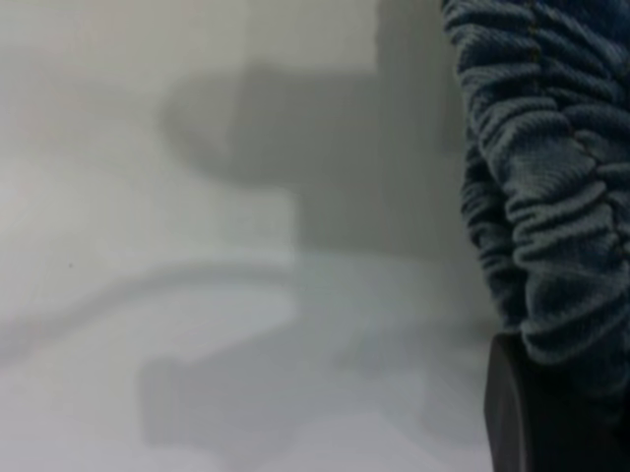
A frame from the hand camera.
Prompt: what is distance of the surface at <562, 416> to the camera
Response: about 96mm

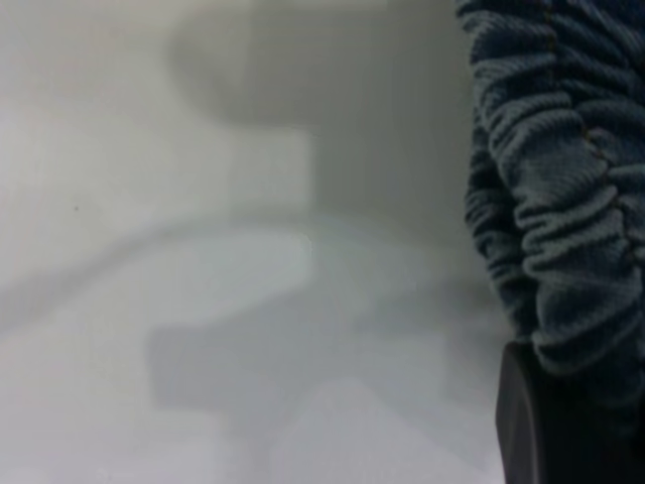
Prompt: what is distance of the surface at <557, 419> to the camera
Response: about 98mm

